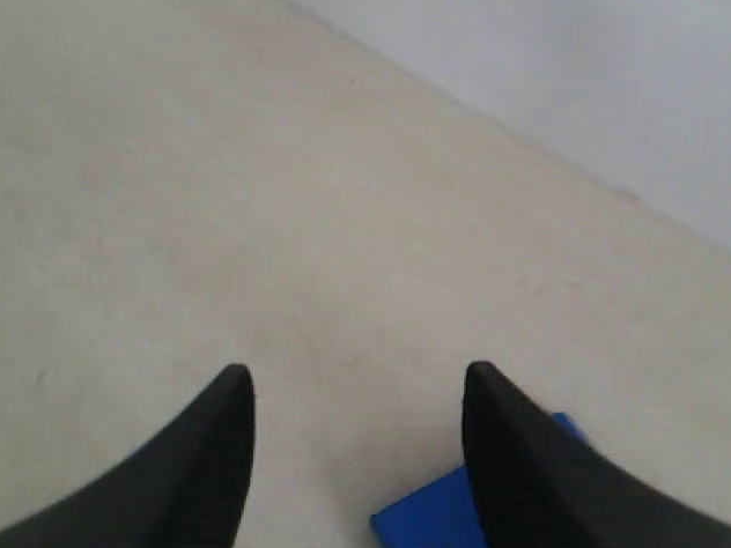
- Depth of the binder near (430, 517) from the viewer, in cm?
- The camera is 35.0 cm from the binder near (430, 517).
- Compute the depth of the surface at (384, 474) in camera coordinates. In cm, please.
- I'd say 37.9 cm.
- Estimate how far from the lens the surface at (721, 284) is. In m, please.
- 0.476 m.
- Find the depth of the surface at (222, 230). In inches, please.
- 19.4 in from the camera.
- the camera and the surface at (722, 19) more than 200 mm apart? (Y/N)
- Y
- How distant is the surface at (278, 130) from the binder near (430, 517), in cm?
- Around 38.7 cm.
